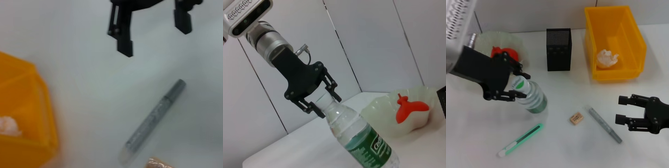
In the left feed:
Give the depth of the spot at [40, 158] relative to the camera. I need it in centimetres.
about 41 centimetres

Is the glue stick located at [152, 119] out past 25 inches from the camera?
no

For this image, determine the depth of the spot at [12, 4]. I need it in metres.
about 0.69 metres

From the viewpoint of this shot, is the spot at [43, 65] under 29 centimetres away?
no

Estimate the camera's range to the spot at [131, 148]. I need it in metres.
about 0.41 metres

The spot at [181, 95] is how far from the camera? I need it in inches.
about 17 inches

